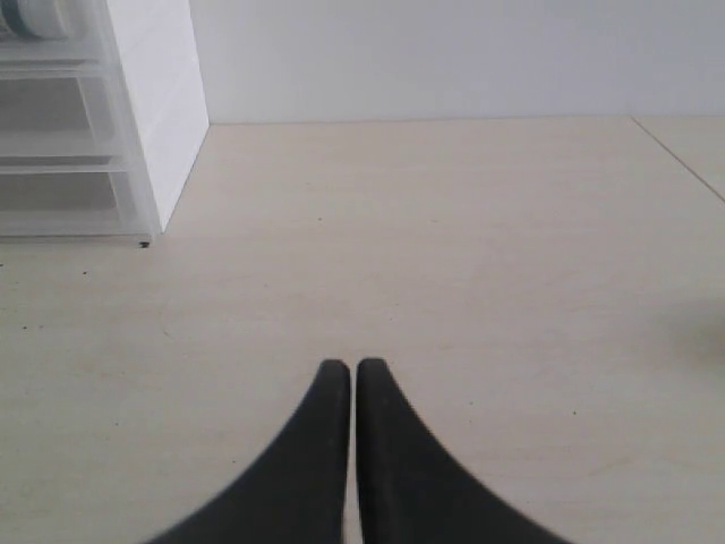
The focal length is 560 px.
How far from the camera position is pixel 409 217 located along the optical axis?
50.0 centimetres

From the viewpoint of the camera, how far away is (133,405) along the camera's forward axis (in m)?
0.33

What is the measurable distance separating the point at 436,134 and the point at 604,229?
0.768 feet

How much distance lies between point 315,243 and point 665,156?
389 millimetres

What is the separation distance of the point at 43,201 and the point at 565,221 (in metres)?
0.44

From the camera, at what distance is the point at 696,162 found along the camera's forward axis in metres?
0.58

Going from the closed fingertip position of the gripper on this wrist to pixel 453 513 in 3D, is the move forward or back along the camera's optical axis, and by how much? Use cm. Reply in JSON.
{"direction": "back", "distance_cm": 5.5}

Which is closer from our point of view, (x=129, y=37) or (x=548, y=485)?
(x=548, y=485)

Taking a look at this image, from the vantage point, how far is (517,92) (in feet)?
2.14

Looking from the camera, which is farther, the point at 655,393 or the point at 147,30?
the point at 147,30

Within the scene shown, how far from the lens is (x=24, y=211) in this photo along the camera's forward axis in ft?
1.50

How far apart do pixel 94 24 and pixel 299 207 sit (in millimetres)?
217

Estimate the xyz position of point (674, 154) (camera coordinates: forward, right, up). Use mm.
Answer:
(597, 332, 99)

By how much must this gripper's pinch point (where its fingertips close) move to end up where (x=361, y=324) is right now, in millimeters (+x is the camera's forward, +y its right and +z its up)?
(268, 1, -22)

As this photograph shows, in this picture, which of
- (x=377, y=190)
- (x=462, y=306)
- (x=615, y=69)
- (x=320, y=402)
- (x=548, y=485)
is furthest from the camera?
(x=615, y=69)

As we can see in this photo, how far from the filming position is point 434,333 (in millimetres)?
380

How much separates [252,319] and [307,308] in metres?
0.04

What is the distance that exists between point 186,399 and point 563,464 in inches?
8.54

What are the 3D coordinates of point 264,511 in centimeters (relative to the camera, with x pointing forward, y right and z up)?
(6.5, -1.1, -3.0)

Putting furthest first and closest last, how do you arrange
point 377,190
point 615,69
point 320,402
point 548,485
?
point 615,69 → point 377,190 → point 548,485 → point 320,402

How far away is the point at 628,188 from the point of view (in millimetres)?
538

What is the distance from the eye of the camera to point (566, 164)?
0.58m

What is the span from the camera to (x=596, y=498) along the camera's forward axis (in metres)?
0.28

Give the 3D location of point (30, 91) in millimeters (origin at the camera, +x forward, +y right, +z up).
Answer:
(397, -233, 110)

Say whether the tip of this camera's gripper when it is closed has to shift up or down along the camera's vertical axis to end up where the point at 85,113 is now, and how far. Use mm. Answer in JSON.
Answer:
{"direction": "up", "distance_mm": 129}

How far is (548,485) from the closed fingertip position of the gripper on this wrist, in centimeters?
21.5

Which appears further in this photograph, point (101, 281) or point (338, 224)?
point (338, 224)
